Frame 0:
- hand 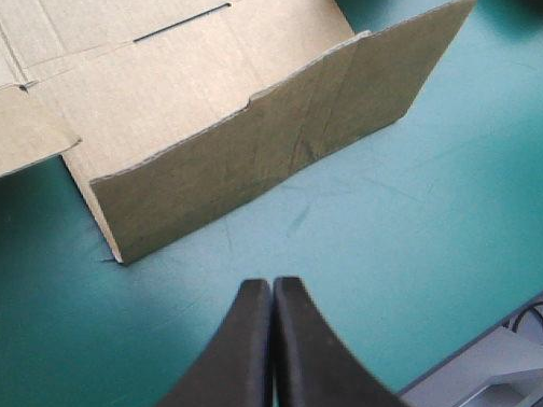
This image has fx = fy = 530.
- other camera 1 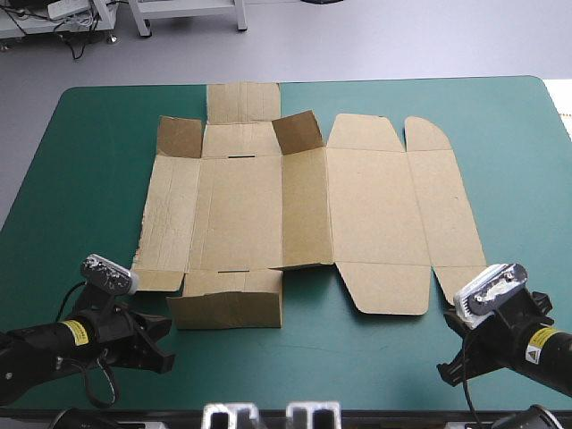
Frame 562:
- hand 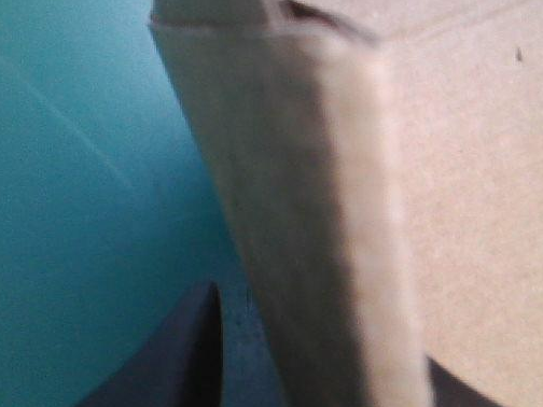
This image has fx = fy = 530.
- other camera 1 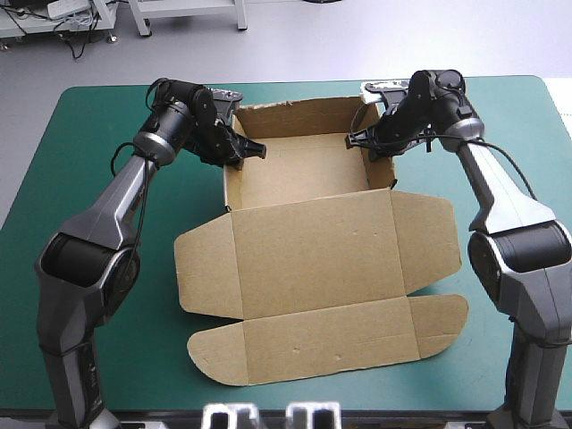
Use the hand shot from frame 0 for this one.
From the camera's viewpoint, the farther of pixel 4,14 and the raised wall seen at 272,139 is pixel 4,14.
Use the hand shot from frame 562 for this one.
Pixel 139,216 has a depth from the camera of 21.5 cm.
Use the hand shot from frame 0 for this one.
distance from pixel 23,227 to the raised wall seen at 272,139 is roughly 12.9 cm
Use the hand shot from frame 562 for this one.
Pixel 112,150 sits 21.1 cm from the camera.
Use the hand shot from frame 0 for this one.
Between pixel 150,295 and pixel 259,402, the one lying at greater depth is pixel 150,295.
